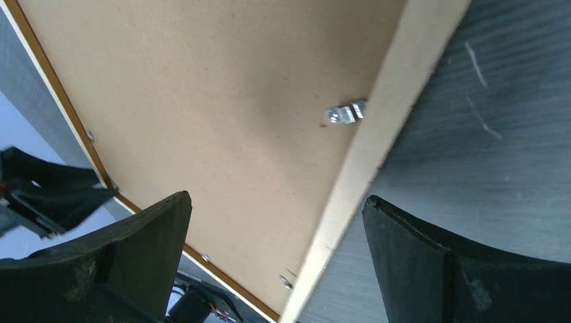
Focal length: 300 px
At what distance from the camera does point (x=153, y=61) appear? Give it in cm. 20.4 cm.
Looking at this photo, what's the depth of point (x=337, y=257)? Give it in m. 0.224 m.
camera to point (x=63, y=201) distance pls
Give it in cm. 37.0 cm.
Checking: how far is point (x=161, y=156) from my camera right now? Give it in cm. 29.6 cm.
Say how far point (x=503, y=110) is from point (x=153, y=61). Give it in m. 0.202 m.
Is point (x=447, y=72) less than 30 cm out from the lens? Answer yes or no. Yes.
